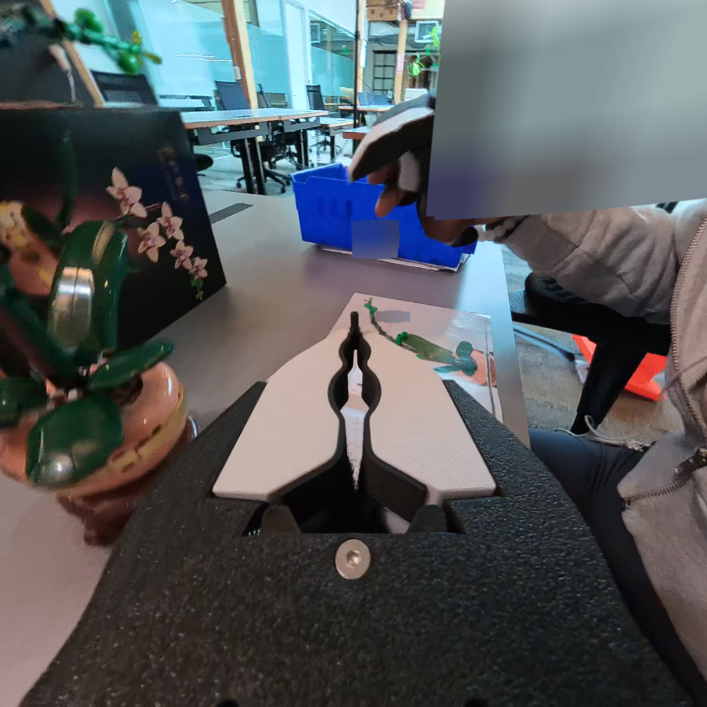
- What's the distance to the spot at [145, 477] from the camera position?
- 17.3 centimeters or so.
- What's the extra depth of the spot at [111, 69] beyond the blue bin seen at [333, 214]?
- Approximately 330.0 centimeters.
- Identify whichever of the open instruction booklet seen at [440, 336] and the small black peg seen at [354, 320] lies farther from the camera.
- The open instruction booklet is deeper.
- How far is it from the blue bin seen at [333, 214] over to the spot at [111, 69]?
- About 562.5 centimeters, straight-line.
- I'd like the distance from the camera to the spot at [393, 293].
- It's about 40.7 centimeters away.
